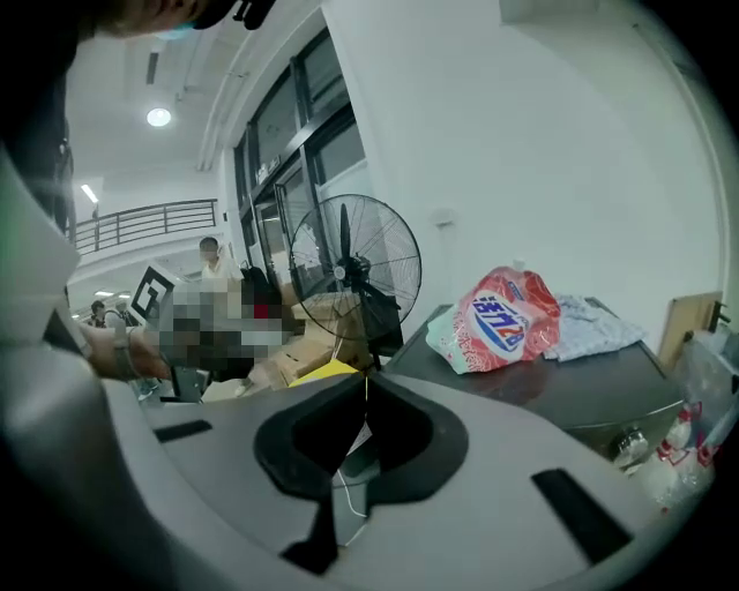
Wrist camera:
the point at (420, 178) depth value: 32.8 inches.
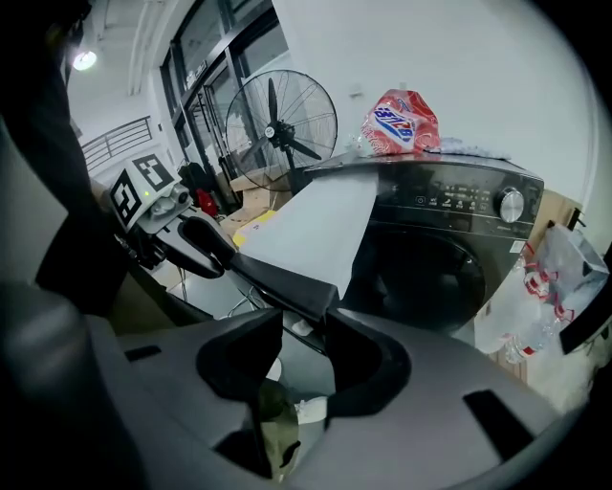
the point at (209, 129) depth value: 68.4 inches.
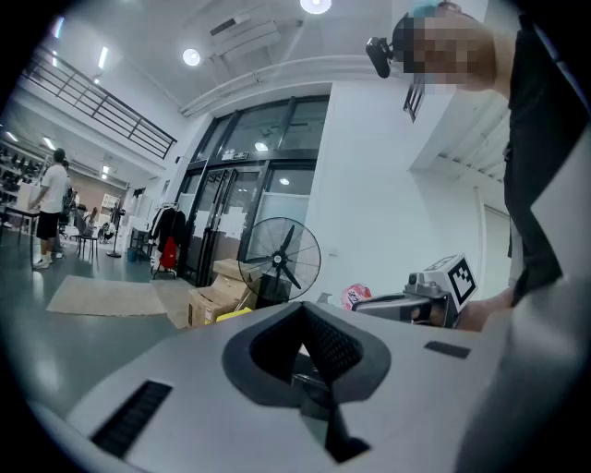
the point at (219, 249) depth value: 87.9 inches.
